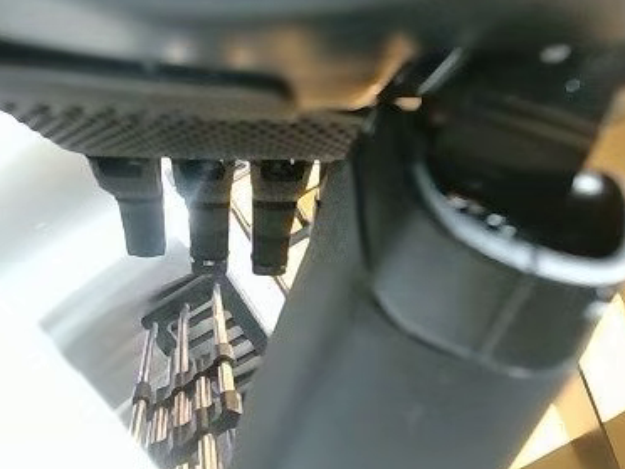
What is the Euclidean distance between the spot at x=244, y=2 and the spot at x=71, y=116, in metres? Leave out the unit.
0.03

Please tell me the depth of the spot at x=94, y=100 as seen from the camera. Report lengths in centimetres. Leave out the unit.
7

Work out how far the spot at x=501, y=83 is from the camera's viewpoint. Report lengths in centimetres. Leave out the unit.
6

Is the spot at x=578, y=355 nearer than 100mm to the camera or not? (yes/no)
yes

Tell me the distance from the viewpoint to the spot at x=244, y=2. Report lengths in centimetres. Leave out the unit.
5

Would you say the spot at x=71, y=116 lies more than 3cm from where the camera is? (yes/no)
yes

